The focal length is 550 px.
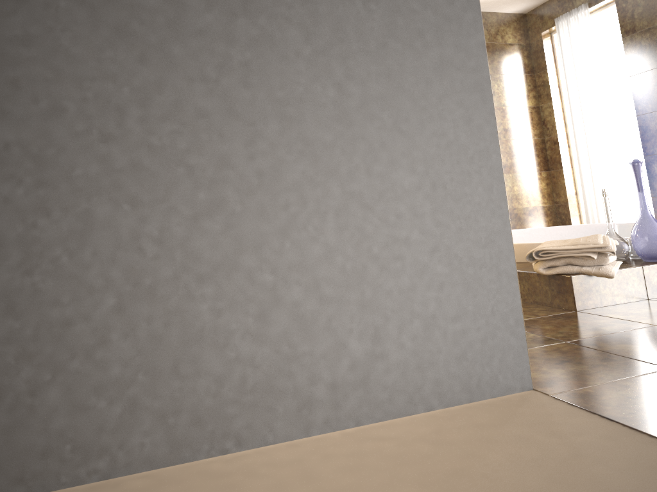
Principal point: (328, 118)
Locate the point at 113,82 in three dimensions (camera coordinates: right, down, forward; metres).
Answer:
(-0.41, -0.07, 1.04)

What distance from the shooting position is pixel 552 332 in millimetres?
1690

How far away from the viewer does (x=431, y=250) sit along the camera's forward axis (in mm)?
1178

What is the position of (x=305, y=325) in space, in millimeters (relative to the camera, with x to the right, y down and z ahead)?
(-44, 399, 1067)

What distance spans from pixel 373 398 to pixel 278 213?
1.33 feet

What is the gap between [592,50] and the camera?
5.30 m

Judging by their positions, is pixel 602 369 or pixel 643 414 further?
pixel 602 369

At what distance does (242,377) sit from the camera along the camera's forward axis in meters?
1.01

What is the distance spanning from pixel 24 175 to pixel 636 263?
86.1 inches

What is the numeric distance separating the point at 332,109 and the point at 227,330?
0.48 m

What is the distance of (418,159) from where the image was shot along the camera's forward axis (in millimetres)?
1211

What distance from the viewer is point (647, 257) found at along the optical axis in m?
2.20

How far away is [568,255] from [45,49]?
1.85 metres

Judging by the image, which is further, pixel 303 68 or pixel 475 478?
pixel 303 68

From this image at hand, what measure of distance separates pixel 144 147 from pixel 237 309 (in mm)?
350

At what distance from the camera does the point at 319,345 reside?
3.50 ft

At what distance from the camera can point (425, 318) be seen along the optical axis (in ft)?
3.75

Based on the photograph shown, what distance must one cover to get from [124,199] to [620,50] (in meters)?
5.99

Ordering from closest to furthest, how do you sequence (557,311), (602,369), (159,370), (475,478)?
(475,478) → (159,370) → (602,369) → (557,311)

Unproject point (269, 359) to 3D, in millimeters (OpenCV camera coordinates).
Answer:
(-109, 450, 1034)

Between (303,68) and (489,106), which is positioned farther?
(489,106)

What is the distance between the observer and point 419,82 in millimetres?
1251

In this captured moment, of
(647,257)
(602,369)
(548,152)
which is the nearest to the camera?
(602,369)
